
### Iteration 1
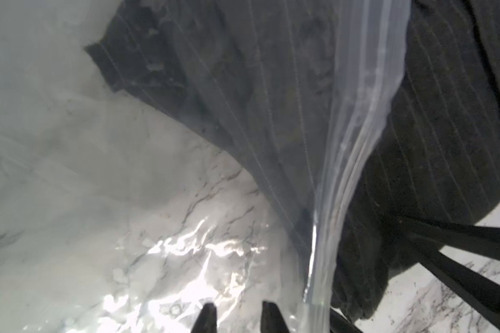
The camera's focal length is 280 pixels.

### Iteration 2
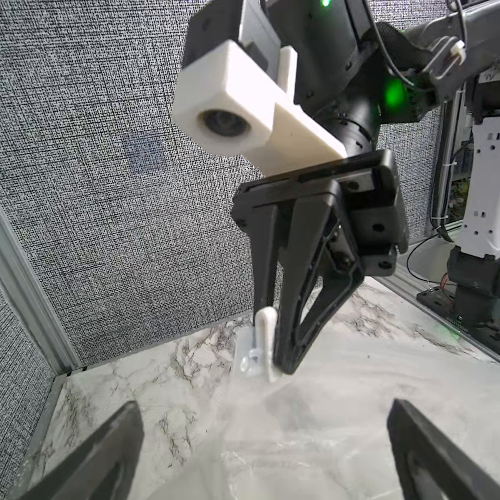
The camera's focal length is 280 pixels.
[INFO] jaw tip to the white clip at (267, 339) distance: 36mm
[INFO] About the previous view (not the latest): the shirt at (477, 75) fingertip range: 189mm
